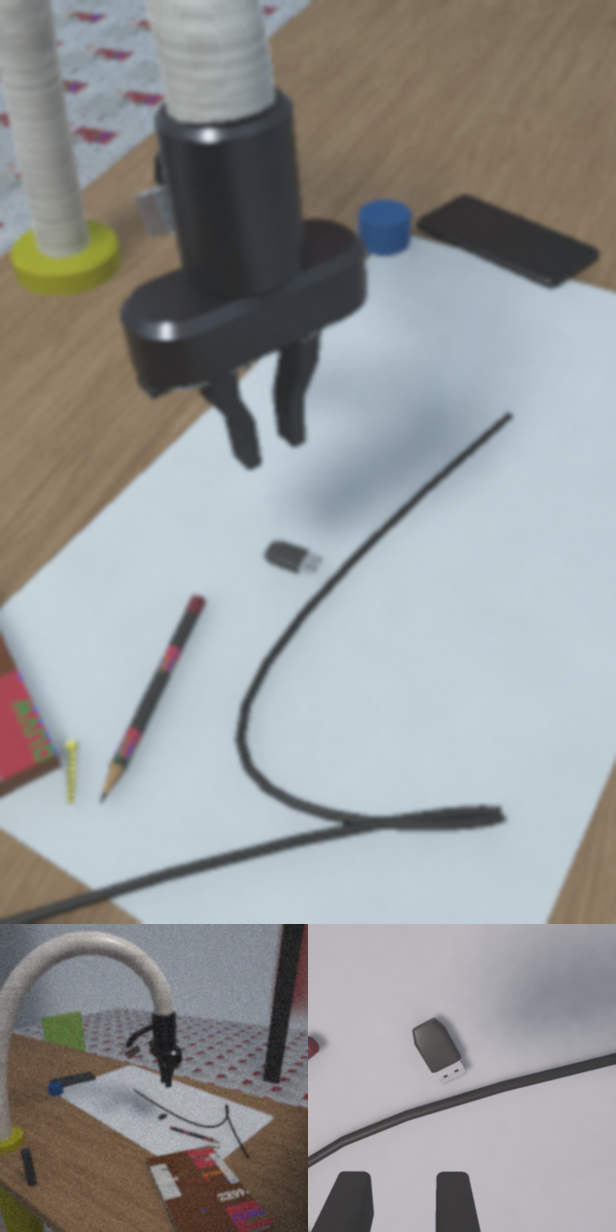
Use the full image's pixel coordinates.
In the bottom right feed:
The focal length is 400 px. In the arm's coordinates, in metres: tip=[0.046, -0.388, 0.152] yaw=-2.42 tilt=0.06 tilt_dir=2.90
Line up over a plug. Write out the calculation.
Plug: at (438, 1050)
Where the gripper would land: (413, 1056)
Offset right in the picture ≈ 0.012 m
Offset up in the picture ≈ 0.006 m
Picture right, in the arm's axes = (cos(yaw), sin(yaw)) = (cos(-2.42), sin(-2.42)) = (-0.751, -0.661)
Picture up, in the arm's axes = (-sin(yaw), cos(yaw)) = (0.661, -0.751)
Move = offset right * picture right + offset up * picture up = 0.012 * (-0.751, -0.661) + 0.006 * (0.661, -0.751) = (-0.005, -0.012) m
Goal = tip + move = (0.046, -0.388) + (-0.005, -0.012) = (0.041, -0.400) m
Distance to move = sqrt((-0.005)^2 + (-0.012)^2) = 0.013 m
Lined up before the move (within 0.02 m)? 0.013 < 0.02, so yes
